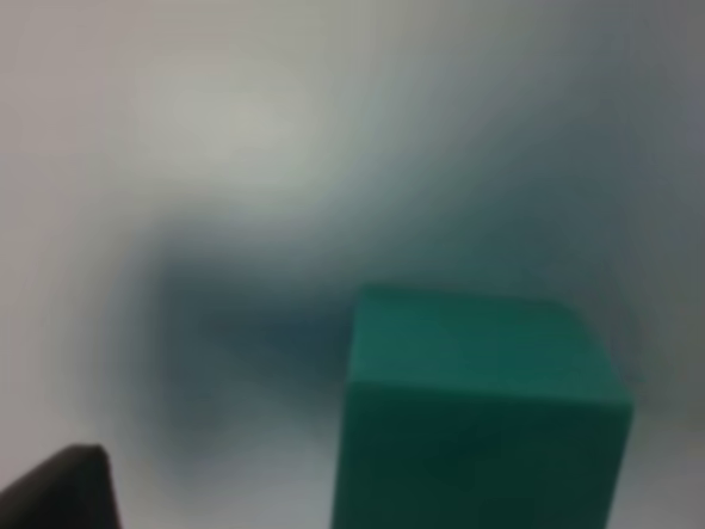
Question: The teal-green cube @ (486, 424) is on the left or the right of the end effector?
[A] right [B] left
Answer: [A] right

